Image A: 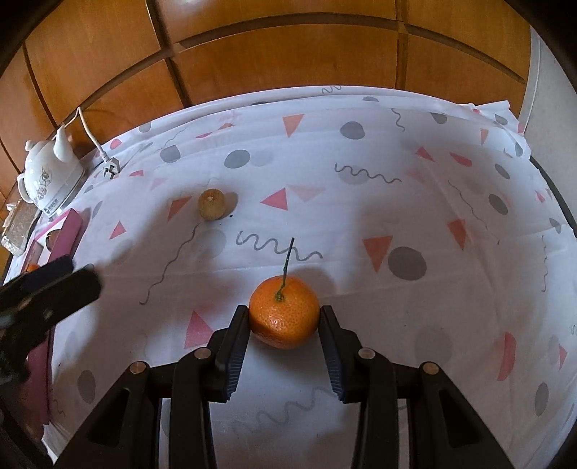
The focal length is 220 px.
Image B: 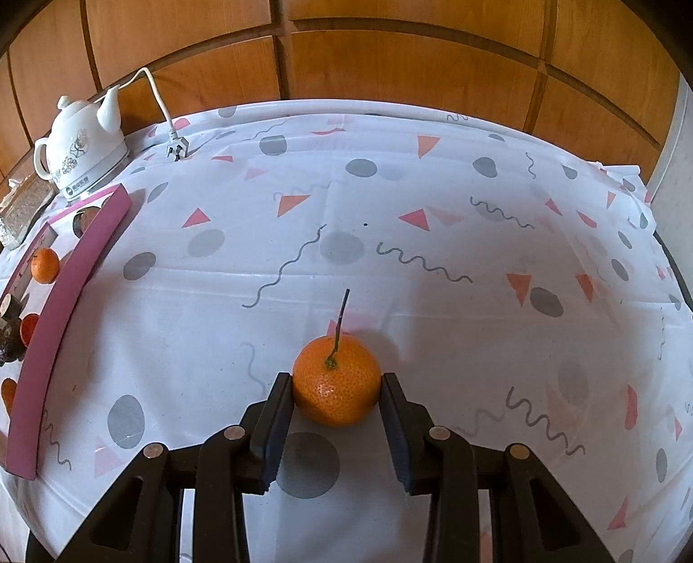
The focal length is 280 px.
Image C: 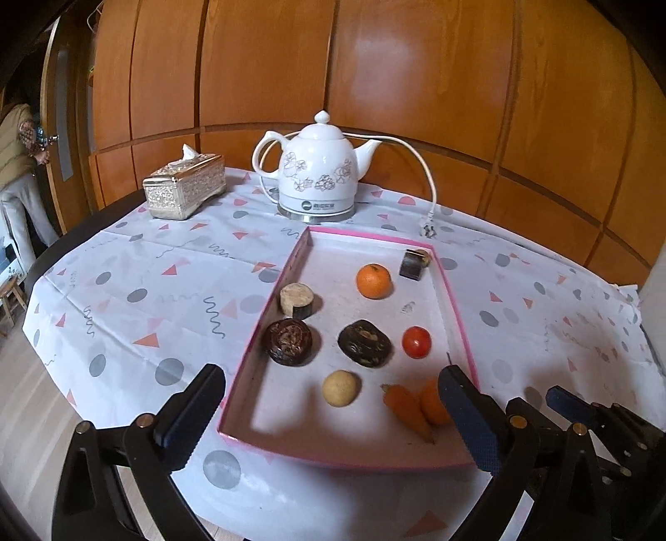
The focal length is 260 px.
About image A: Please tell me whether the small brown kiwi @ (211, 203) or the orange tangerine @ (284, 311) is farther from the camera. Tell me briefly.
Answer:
That's the small brown kiwi.
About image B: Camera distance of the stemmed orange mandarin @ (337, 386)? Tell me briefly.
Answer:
Depth: 101 mm.
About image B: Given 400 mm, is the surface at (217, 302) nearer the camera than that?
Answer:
yep
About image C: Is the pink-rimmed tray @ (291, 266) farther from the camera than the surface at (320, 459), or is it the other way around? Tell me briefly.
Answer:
I think the pink-rimmed tray @ (291, 266).
